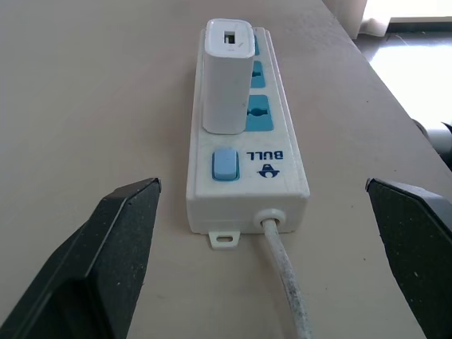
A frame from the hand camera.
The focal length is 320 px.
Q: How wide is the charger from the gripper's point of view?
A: About 22 millimetres, judging by the image.
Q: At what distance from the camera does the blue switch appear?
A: I'd say 152 millimetres.
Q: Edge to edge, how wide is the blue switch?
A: 13 millimetres
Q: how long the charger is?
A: Maybe 57 millimetres.
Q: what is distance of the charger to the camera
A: Close to 143 millimetres.
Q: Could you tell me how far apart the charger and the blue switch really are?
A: Estimated: 41 millimetres.
